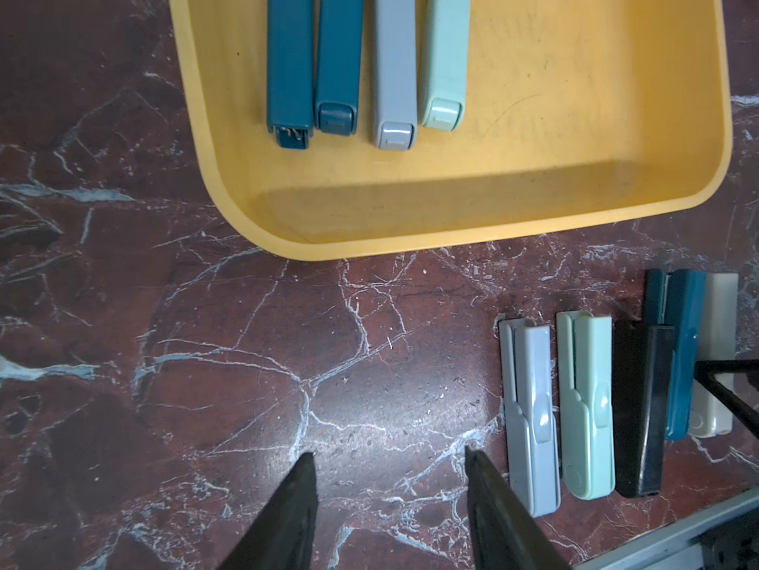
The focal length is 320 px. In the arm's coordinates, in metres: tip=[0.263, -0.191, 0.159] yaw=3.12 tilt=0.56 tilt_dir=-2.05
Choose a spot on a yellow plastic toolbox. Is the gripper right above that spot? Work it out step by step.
Yellow plastic toolbox: at (593, 135)
Where the gripper would land: (337, 362)
Gap right in the image ≈ 0.225 m
Gap up in the image ≈ 0.180 m
Image right, in the arm's axes = (cos(yaw), sin(yaw)) = (cos(3.12), sin(3.12)) = (-1.000, 0.022)
Image up, in the arm's axes = (-sin(yaw), cos(yaw)) = (-0.022, -1.000)
Move = gap right × image right + gap up × image up = 0.225 × (-1.000, 0.022) + 0.180 × (-0.022, -1.000) = (-0.229, -0.175) m
New position = tip + move = (0.263, -0.191) + (-0.229, -0.175) = (0.034, -0.366) m
Distance to move = √((-0.229)² + (-0.175)²) = 0.288 m
Lined up (within 0.02 m)? 0.288 ≥ 0.02, so no
